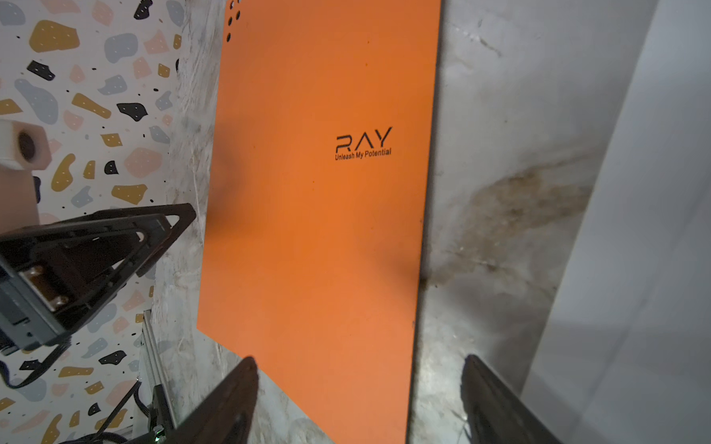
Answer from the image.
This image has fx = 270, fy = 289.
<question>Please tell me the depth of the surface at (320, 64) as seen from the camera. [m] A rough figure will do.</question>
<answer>It's roughly 0.17m from the lens.</answer>
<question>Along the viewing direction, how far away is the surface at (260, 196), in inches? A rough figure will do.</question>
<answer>Close to 9in.</answer>
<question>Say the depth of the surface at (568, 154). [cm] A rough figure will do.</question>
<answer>Its depth is about 8cm.</answer>
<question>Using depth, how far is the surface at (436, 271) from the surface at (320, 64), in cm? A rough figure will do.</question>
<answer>I'd say 14cm.</answer>
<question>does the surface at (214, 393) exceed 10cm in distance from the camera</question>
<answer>No.</answer>
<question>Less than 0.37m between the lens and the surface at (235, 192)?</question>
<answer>Yes.</answer>
